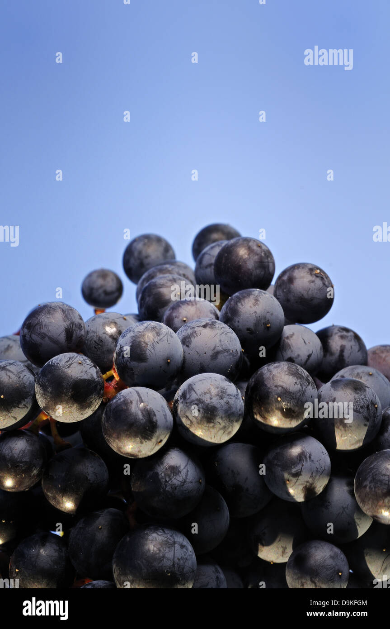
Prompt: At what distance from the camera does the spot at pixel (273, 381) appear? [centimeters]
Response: 17.4 cm

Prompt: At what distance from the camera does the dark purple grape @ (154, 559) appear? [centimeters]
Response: 15.9 cm

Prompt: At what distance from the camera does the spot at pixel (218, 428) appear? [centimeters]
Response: 16.7 cm

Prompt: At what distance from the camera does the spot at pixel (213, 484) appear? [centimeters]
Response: 18.0 cm

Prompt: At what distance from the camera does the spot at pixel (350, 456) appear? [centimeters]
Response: 18.6 cm

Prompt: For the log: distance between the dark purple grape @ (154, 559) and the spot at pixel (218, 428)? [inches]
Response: 1.0 in

